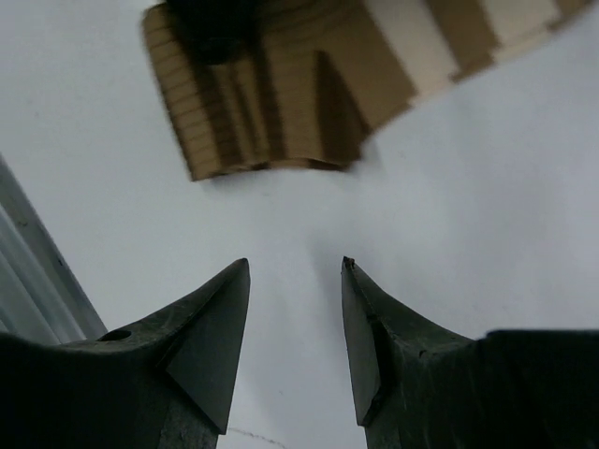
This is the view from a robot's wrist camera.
- How much distance separates the camera from the spot at pixel column 136, row 257? [mm] A rough figure will do. Number only.
= 229
- Distance from the brown sock seen at column 309, row 103 to the spot at pixel column 545, row 157? [mm] A rough figure will do. Number only.
= 133
- From the camera, how far is the spot at pixel column 369, row 203? [mm] A rough figure will do. Number only.
= 213
- From where this photo was taken, how far away is the brown sock seen at column 309, row 103? [mm] A rough figure will do. Number only.
= 190
